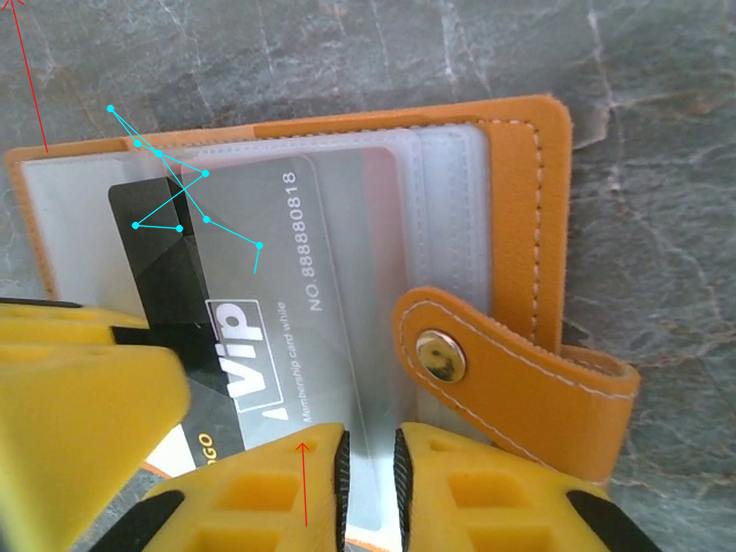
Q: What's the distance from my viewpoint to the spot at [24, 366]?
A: ~7.6 cm
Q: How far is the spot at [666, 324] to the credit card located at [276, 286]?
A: ~6.9 cm
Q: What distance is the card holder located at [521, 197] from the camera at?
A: ~6.9 cm
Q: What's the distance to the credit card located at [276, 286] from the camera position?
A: ~9.1 cm
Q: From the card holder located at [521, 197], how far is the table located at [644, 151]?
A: ~1.8 cm
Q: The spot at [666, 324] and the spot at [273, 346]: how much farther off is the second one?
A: ~2.6 cm
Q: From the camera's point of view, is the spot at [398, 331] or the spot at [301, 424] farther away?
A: the spot at [301, 424]
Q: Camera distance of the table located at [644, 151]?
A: ~6.5 cm
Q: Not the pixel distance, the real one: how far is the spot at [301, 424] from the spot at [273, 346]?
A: ~1.9 cm
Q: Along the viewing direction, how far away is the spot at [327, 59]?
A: ~8.4 cm
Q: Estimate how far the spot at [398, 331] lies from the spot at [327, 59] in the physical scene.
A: ~5.2 cm
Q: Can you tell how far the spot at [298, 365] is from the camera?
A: ~9.5 cm
